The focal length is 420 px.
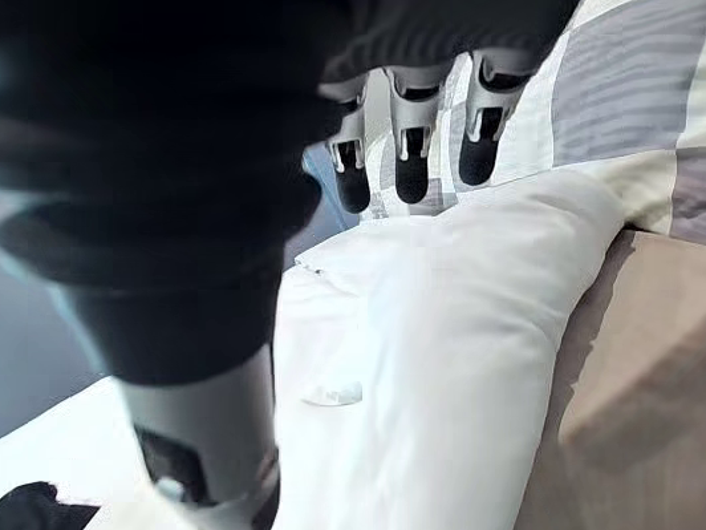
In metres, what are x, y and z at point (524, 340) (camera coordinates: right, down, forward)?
(0.105, 0.046, 0.254)

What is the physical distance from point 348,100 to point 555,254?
236 millimetres

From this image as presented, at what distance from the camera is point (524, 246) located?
1.032ft

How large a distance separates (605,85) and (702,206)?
0.150 meters

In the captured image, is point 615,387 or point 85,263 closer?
point 85,263

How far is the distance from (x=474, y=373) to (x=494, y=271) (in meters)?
0.088

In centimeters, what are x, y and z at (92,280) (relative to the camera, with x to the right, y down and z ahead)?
(-3.4, 0.2, 5.5)

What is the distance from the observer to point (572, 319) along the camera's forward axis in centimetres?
30.5

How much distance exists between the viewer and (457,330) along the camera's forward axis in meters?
0.269

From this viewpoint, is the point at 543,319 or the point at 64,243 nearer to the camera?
the point at 64,243

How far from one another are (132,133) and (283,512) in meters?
0.309

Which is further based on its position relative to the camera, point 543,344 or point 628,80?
point 628,80

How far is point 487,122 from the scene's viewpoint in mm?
163

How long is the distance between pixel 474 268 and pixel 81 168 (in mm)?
285

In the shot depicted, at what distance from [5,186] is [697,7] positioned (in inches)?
18.78

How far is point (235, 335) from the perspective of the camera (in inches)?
2.58

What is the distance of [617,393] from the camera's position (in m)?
0.241

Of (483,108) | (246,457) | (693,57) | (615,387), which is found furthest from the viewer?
(693,57)

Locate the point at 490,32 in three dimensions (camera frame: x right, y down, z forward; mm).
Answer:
(25, -43, 81)

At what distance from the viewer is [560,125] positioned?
46.2 centimetres

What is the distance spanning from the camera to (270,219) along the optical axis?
0.204 feet

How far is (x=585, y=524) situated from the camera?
216 millimetres

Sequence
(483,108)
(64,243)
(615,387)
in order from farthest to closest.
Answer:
(615,387), (483,108), (64,243)
